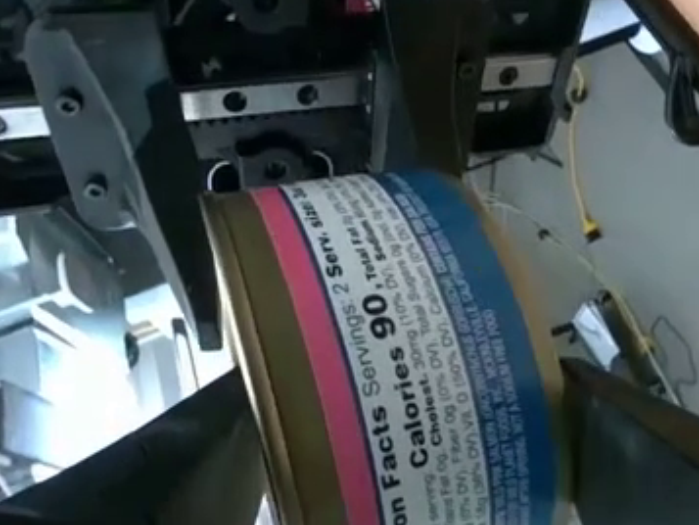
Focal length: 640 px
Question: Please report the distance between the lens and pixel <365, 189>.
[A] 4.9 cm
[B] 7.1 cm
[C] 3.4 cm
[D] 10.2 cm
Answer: D

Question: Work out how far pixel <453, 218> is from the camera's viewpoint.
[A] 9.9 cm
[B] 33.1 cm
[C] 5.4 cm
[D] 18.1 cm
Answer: A

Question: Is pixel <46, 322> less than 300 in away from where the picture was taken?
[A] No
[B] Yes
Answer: B

